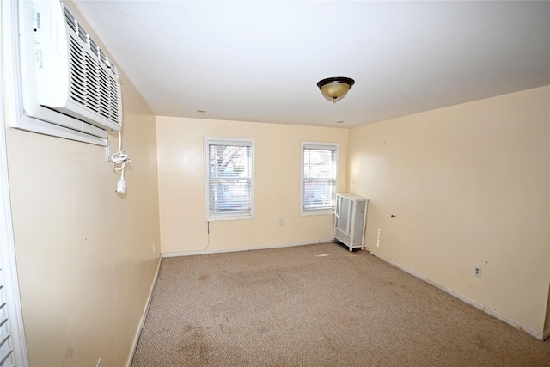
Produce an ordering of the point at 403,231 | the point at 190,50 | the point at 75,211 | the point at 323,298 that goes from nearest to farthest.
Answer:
1. the point at 75,211
2. the point at 190,50
3. the point at 323,298
4. the point at 403,231

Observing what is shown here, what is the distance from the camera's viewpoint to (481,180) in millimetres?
2375

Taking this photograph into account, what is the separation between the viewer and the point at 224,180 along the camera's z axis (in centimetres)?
389

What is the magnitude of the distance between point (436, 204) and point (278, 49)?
272 centimetres

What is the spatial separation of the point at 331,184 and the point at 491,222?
248 cm

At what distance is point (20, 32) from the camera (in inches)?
26.1

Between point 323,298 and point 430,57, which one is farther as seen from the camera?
point 323,298

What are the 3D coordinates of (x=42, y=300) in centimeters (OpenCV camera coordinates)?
(-83, 41, 79)

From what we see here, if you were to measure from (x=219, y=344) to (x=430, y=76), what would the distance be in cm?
281

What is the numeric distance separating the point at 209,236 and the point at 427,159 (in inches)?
137

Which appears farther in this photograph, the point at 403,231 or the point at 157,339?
the point at 403,231

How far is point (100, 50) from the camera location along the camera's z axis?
106 centimetres

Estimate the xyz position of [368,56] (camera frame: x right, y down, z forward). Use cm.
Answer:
(61, -84, 147)

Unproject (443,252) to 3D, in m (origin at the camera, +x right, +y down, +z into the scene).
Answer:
(2.08, 0.85, 2.76)

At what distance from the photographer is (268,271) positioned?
328 cm

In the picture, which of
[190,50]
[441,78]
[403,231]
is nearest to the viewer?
[190,50]

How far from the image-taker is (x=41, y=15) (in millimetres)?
714

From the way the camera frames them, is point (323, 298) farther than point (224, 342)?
Yes

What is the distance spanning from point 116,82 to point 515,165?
10.9 feet

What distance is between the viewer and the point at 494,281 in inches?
90.5

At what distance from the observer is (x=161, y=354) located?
5.96 ft

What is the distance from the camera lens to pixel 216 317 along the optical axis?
7.42ft

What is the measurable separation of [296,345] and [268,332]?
29 cm
